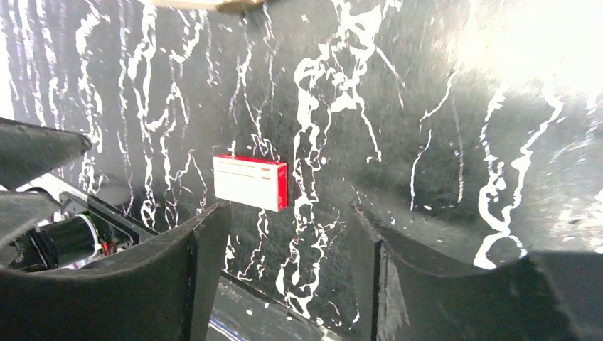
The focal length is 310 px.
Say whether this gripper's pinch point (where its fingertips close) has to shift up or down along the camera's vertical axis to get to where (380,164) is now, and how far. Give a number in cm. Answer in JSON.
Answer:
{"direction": "up", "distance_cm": 2.4}

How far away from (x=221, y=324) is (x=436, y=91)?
0.320 m

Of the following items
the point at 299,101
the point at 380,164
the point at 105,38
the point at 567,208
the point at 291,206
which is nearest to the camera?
the point at 567,208

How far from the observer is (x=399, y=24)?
18.7cm

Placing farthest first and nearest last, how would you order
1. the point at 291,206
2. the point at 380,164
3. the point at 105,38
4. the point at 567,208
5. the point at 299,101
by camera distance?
the point at 105,38 → the point at 291,206 → the point at 299,101 → the point at 380,164 → the point at 567,208

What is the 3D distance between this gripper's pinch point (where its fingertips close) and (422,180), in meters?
0.100

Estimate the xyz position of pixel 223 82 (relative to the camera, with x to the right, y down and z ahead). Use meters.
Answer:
(-0.069, -0.079, 0.269)

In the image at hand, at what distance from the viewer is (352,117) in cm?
21.5

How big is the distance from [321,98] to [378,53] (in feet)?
0.161

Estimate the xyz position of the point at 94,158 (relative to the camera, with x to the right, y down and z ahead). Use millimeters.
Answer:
(-280, -21, 413)

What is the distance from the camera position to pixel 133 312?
0.081m

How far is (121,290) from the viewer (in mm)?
75

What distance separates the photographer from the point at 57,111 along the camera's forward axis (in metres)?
0.442

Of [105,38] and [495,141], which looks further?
[105,38]

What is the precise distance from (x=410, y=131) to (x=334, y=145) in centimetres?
5.5

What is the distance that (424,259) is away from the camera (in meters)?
0.081

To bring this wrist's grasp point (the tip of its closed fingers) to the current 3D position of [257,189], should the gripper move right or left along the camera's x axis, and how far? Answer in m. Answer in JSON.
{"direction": "left", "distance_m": 0.029}

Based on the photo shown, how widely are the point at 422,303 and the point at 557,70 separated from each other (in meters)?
0.148

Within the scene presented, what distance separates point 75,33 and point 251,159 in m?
0.308

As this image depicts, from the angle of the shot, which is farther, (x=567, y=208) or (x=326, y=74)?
(x=326, y=74)

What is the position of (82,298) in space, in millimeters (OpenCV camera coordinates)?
(-45, 25, 62)

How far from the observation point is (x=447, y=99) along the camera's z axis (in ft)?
0.597

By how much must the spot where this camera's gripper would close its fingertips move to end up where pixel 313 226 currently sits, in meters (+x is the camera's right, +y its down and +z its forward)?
(0.017, 0.026, 0.101)

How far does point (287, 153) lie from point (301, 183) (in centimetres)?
2.7

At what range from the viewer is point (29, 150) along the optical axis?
0.216 metres

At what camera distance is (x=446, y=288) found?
0.068m
